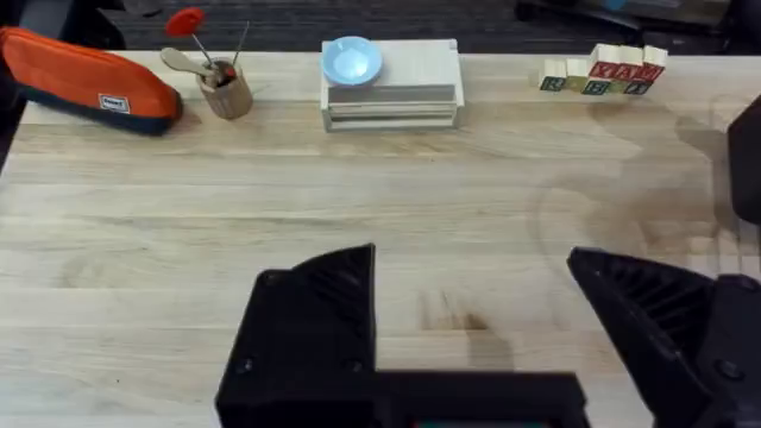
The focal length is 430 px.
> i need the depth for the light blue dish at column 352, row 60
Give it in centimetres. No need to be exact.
~57 cm
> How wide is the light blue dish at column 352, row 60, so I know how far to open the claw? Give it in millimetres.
~79 mm
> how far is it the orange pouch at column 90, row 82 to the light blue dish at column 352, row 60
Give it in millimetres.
~335 mm
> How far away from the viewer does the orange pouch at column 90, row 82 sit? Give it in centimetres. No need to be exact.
~55 cm
